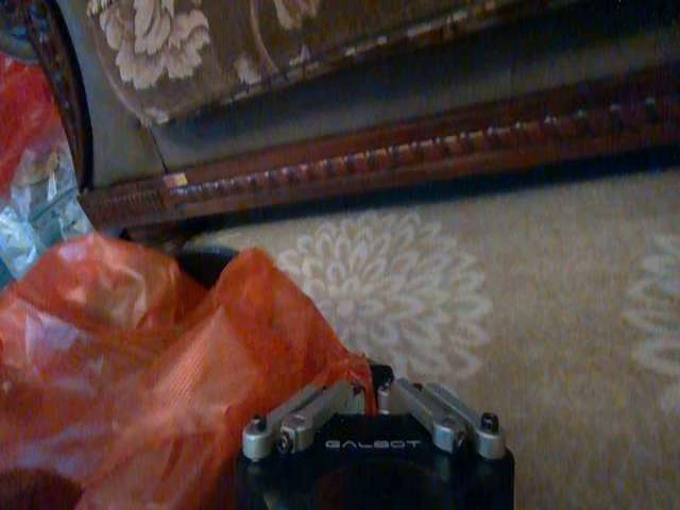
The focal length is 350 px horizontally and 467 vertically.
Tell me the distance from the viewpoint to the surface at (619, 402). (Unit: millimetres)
~371 millimetres
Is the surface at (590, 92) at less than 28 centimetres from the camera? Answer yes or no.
no
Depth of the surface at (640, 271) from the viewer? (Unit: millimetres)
~468 millimetres
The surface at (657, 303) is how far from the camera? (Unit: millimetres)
~431 millimetres
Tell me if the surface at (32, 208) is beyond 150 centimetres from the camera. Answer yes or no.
no
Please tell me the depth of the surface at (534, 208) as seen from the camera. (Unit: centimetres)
~60.7 centimetres
